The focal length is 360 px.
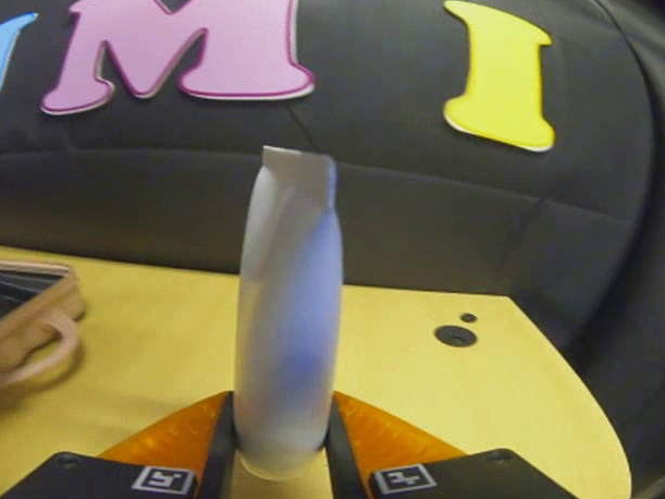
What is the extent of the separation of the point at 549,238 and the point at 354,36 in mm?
414

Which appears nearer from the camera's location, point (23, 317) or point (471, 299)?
point (23, 317)

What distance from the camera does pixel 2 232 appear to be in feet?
1.433

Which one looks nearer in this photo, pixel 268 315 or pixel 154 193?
pixel 268 315

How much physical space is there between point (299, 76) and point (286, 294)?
354 mm

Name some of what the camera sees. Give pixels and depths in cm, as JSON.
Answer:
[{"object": "tube", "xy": [287, 324], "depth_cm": 8.9}, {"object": "open suitcase", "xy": [15, 336], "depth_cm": 20.7}]

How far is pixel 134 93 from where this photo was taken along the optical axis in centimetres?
33.4

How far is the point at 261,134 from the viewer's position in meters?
0.380

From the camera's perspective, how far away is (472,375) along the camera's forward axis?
0.326 m

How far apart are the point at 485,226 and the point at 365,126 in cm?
22.2

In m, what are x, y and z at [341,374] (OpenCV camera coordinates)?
(0.011, 0.136, 0.315)

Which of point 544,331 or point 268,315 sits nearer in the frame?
point 268,315

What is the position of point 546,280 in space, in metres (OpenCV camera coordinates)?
(0.357, 0.051, 0.491)

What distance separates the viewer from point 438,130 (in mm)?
388

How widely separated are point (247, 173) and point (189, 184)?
78 mm

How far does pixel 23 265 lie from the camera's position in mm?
328

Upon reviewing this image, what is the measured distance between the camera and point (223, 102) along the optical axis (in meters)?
0.356

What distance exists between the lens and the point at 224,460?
0.077 m
